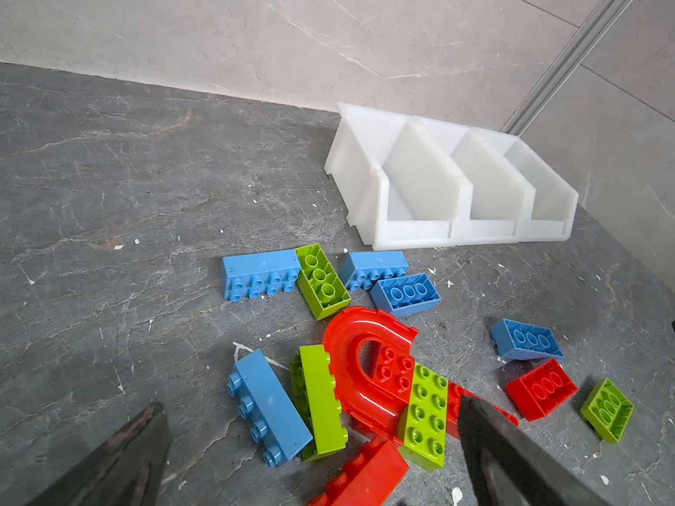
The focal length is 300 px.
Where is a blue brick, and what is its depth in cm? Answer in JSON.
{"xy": [266, 406], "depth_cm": 18.6}
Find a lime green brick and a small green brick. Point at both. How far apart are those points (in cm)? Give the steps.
Lime green brick: at (314, 382), depth ≈ 20.4 cm
Small green brick: at (423, 416), depth ≈ 22.4 cm
Offset across the image ≈ 8.8 cm
Depth offset = 22.4 - 20.4 = 2.0 cm
Distance = √(offset across the image² + depth offset²) = √(8.8² + 2.0²) = 9.0 cm
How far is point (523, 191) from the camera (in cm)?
39.9
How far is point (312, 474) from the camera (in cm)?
19.9
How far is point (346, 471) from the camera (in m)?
0.186
